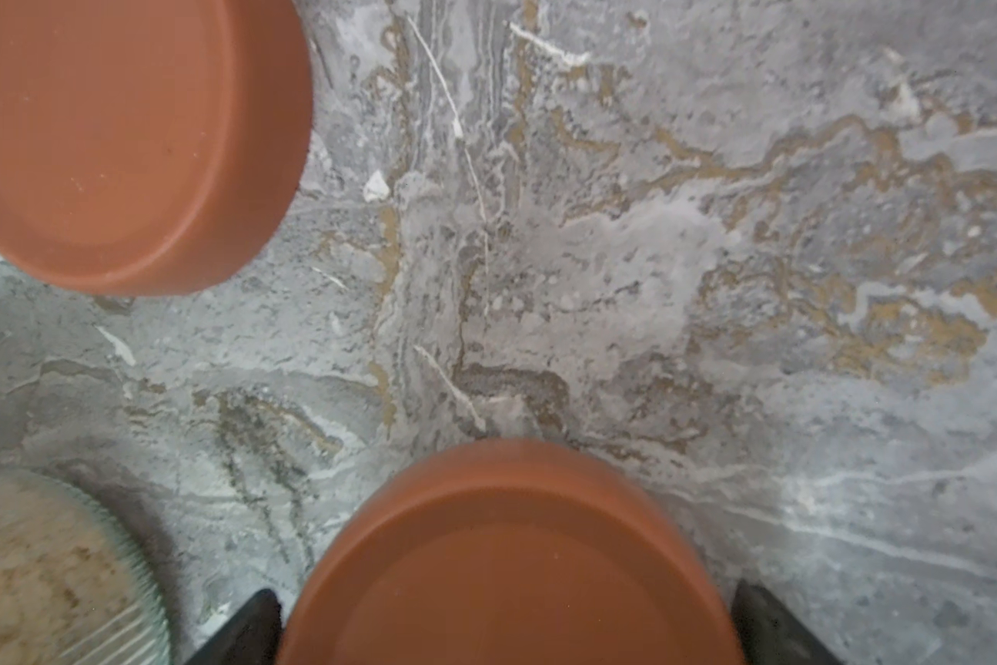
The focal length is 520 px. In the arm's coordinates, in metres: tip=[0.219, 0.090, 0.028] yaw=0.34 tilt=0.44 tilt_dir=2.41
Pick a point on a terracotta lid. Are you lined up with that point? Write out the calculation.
Terracotta lid: at (510, 655)
Spot straight below the gripper: (518, 619)
Offset right in the picture ≈ 0.002 m
Offset up in the picture ≈ 0.005 m, after correcting for the viewing angle (in raw pixels, the point is below the landing spot)
Picture right, in the arm's axes = (cos(yaw), sin(yaw)) = (cos(0.34), sin(0.34)) = (0.943, 0.333)
Picture up, in the arm's axes = (-sin(yaw), cos(yaw)) = (-0.333, 0.943)
Move = offset right × picture right + offset up × picture up = 0.002 × (0.943, 0.333) + 0.005 × (-0.333, 0.943) = (0.000, 0.005) m
Goal = tip + move = (0.219, 0.090) + (0.000, 0.005) = (0.219, 0.095) m
Distance to move = √(0.000² + 0.005²) = 0.005 m
Lined up (within 0.02 m)? 0.005 < 0.02, so yes
